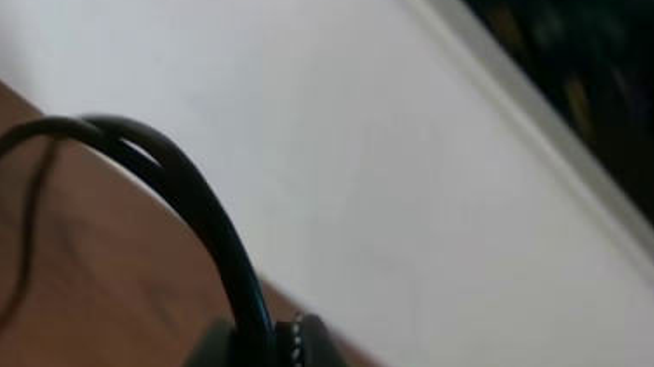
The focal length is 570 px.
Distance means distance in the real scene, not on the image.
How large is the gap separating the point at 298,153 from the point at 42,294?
27.5cm

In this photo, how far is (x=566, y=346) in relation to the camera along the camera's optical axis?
800mm

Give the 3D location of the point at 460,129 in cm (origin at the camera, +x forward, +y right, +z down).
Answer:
(55.9, 12.6, -5.3)

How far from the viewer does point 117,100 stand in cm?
54.0

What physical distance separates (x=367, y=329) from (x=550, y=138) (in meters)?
0.36

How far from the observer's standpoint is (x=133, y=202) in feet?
1.97

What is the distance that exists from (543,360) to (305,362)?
83.2cm

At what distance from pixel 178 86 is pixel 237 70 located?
6.2 centimetres

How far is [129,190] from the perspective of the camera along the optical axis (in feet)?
1.98

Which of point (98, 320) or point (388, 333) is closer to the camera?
point (98, 320)

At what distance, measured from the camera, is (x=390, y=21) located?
0.48m

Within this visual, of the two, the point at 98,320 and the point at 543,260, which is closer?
the point at 98,320

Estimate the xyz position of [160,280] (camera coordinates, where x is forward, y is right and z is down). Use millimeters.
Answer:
(585, -175, 102)

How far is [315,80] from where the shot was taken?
52.1cm

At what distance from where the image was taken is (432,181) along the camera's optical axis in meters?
0.60

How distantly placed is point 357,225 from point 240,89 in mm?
216

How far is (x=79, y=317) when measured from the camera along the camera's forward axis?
497 millimetres

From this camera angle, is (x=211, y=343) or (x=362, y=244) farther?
(x=362, y=244)

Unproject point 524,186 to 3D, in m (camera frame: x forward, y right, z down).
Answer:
(0.609, 0.201, 0.003)

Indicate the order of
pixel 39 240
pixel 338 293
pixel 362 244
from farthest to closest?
pixel 338 293, pixel 362 244, pixel 39 240

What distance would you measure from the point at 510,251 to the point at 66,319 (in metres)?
0.48

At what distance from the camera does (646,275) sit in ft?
2.29

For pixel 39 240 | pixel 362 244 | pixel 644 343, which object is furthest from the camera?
pixel 644 343
